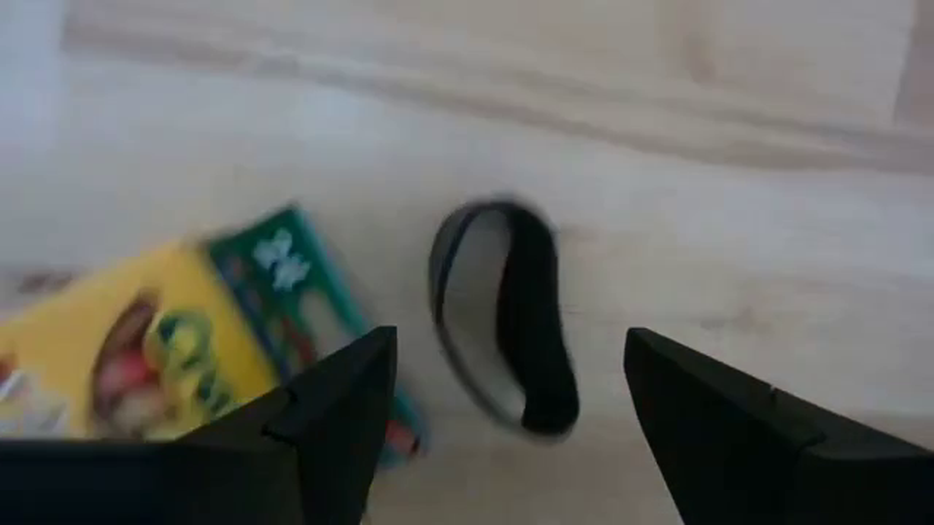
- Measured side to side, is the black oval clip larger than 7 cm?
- no
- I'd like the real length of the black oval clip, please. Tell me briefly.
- The overall length of the black oval clip works out to 6.3 cm.
